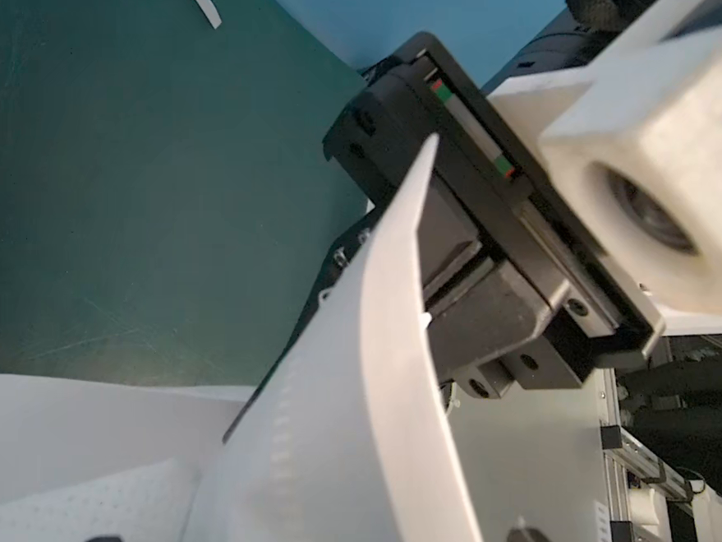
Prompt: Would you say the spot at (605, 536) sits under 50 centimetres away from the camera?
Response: no

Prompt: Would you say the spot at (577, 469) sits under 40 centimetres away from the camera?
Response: no

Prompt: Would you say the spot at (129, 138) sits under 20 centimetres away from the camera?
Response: no

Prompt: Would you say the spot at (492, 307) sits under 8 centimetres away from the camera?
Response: no

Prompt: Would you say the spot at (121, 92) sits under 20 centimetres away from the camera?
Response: no

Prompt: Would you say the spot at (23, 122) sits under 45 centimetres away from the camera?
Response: yes

